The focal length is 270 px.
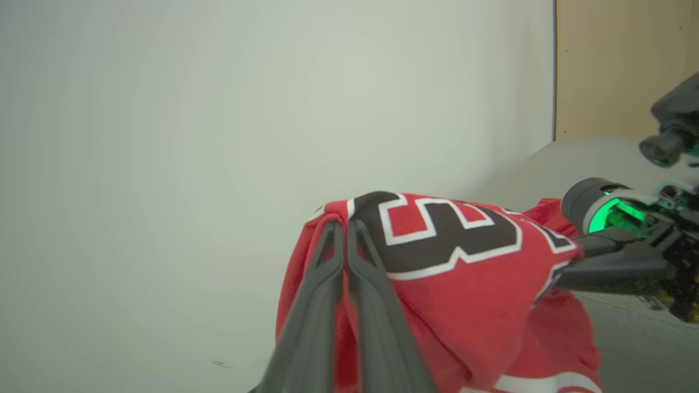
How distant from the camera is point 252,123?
63.6 centimetres

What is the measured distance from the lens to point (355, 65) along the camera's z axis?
2.502 ft

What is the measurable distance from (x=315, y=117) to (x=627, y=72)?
5.276ft

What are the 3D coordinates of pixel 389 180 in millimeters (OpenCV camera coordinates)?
(134, -96, 911)

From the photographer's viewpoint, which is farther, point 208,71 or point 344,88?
point 344,88

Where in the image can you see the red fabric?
[469, 295]

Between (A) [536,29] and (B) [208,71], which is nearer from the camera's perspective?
(B) [208,71]

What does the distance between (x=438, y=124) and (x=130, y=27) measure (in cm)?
92.3

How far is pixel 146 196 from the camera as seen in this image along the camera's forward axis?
1.785 feet

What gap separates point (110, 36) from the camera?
47.1 cm

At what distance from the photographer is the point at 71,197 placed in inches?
18.78

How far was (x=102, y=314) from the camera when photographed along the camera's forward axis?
0.523m

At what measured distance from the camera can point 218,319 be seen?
66.1cm

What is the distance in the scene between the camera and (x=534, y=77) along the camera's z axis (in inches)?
55.07

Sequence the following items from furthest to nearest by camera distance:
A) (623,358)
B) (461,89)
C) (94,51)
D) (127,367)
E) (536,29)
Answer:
(536,29) → (461,89) → (127,367) → (94,51) → (623,358)

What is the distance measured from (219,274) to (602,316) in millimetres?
760

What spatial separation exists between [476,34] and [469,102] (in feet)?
0.910

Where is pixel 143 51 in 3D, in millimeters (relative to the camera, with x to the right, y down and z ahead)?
(-411, -313, 503)
